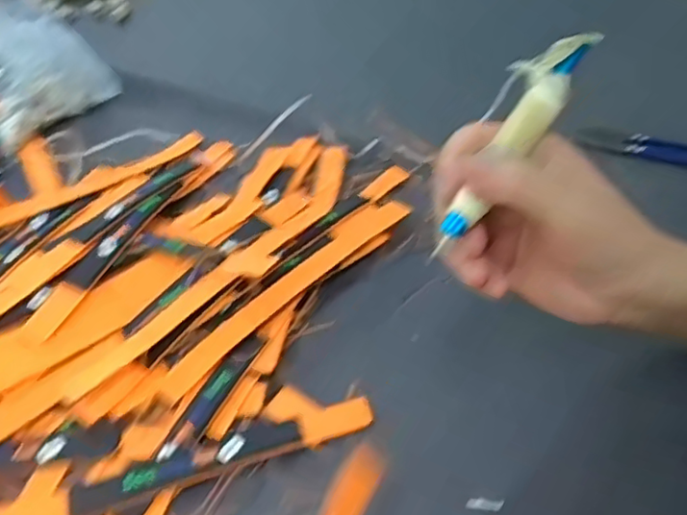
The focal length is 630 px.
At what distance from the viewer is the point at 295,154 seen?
0.533 meters

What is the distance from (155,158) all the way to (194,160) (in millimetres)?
42

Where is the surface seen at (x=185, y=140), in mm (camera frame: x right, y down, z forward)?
(-144, -107, 574)

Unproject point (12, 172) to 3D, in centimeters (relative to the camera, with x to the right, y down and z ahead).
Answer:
(-29.8, -7.7, 56.8)

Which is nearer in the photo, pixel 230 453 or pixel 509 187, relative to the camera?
pixel 509 187

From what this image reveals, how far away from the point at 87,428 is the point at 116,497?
5.0cm

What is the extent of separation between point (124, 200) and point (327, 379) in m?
0.230

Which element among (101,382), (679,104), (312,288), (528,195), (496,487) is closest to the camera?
(528,195)

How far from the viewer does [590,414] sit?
1.121 feet

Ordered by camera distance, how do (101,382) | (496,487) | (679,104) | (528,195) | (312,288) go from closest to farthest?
(528,195)
(496,487)
(101,382)
(312,288)
(679,104)

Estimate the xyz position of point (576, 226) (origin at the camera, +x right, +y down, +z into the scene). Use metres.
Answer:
(0.105, -0.014, 0.284)

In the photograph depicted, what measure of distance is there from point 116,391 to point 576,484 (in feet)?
0.903

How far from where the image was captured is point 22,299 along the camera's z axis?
1.429ft

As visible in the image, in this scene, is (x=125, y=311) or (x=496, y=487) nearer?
(x=496, y=487)

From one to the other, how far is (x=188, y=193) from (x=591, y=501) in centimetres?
37.1

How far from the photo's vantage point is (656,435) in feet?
1.073

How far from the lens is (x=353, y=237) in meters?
0.473

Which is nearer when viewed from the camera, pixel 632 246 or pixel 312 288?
pixel 632 246

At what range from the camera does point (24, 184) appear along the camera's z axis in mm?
564

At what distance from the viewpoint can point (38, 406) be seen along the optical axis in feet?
1.285

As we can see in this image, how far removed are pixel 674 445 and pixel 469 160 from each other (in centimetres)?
18.3

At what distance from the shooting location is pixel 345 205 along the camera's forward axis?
0.496 m

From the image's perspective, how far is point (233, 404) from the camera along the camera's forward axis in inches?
15.56
